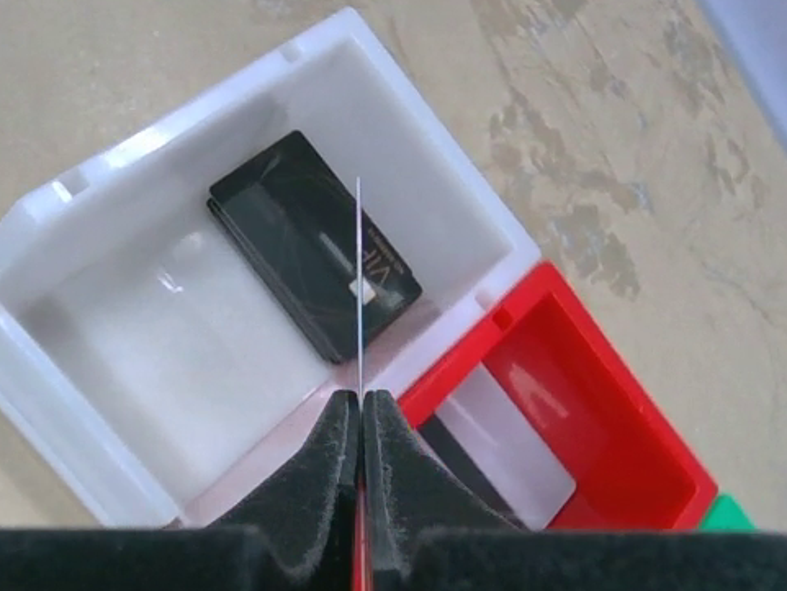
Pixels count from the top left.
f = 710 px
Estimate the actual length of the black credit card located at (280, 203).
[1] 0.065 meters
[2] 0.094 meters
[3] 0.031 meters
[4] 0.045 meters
2
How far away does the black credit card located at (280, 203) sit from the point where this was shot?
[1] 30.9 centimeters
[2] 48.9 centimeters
1
